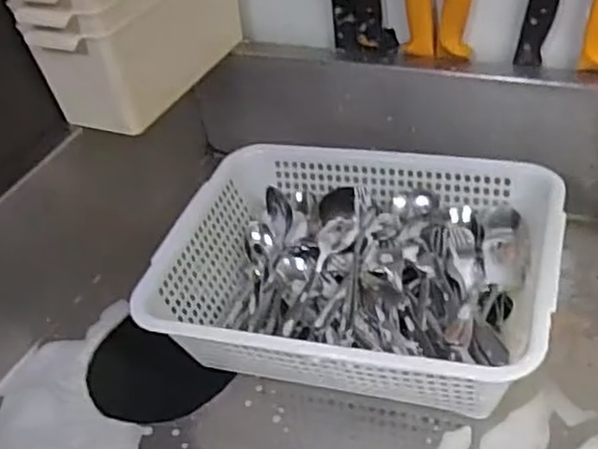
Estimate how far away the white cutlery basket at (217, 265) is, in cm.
74.1
